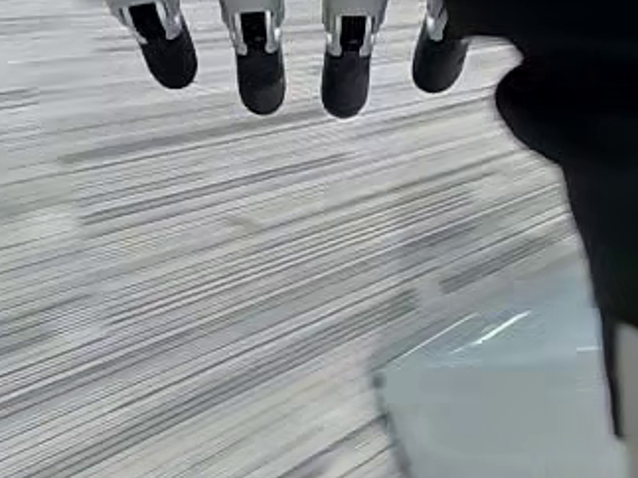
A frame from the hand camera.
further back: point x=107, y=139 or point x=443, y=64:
point x=107, y=139
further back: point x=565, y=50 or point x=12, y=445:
point x=12, y=445
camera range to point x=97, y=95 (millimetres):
596
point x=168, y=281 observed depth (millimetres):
610
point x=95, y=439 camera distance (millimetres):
553
